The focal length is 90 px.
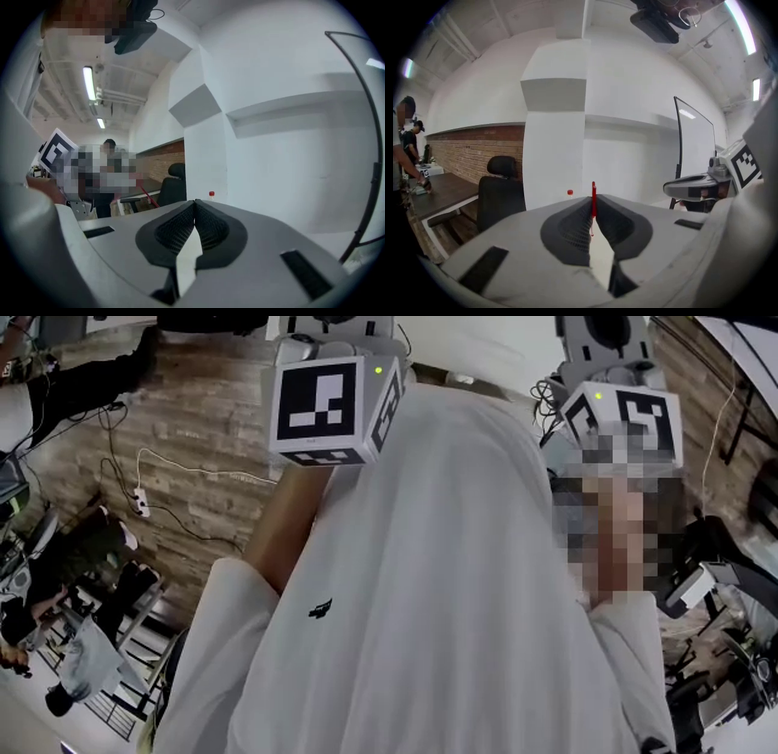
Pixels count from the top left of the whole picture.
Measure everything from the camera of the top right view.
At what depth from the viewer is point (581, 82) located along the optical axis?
0.422 meters

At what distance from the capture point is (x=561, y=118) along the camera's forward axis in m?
0.540

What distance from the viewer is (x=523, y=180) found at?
1.687 ft

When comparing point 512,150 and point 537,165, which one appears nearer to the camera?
point 537,165

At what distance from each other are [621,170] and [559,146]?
1.829 feet

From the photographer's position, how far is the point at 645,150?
795 mm

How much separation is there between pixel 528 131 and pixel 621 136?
0.722m

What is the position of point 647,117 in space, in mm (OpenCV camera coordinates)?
(484, -279, 641)

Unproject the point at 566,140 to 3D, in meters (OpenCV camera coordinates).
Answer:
(-0.134, -0.072, 0.541)

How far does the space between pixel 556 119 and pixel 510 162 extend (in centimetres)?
51.6

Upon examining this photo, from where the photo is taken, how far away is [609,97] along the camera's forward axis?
603 mm

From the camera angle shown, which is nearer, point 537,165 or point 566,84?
point 566,84

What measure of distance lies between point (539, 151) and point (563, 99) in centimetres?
34.6

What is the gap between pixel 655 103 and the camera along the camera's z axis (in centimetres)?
65.8

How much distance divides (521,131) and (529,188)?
0.497m

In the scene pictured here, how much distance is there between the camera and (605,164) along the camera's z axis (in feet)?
2.440

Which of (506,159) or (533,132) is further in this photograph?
(506,159)

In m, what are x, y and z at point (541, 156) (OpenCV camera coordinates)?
(-0.289, 0.024, 0.526)

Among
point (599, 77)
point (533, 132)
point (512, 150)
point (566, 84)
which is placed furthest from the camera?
point (512, 150)

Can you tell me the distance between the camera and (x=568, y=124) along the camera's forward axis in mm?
544

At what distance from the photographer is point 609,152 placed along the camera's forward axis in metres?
0.748

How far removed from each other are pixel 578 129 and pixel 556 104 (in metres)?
0.211

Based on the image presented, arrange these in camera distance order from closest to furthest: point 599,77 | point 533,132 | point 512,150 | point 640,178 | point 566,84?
point 566,84
point 533,132
point 599,77
point 512,150
point 640,178
